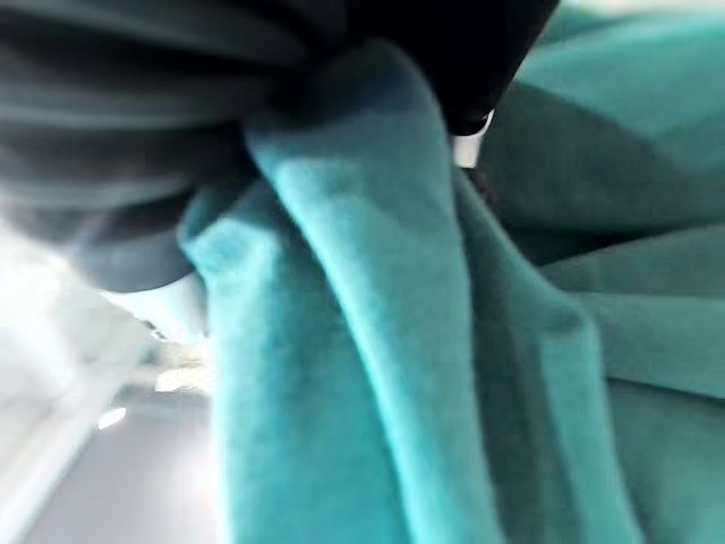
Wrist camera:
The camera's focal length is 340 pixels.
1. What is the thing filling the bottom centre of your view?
Draped teal fabric
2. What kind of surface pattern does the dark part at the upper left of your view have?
Parallel ridges
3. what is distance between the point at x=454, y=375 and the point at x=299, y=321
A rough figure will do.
~3 centimeters
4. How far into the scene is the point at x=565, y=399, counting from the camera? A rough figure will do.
~8 centimeters
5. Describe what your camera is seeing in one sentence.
A close-up, blurry view of teal fabric hanging in folds beneath dark, ridged gripper parts, with a bright, washed-out background at the lower left.
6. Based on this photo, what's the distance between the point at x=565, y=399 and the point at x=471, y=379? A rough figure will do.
~3 centimeters
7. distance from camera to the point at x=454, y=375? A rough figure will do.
~6 centimeters
